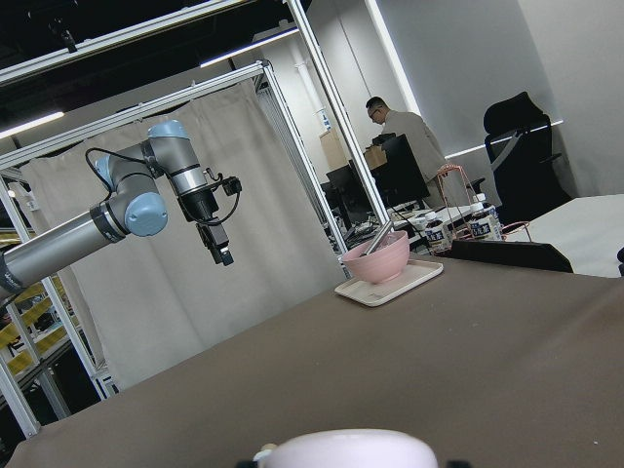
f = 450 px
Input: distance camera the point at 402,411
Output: 60.0 cm
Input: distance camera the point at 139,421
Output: 97.6 cm
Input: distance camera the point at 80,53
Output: 124.1 cm
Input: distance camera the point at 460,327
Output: 76.9 cm
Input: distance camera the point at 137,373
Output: 179.9 cm
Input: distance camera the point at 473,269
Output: 102.0 cm
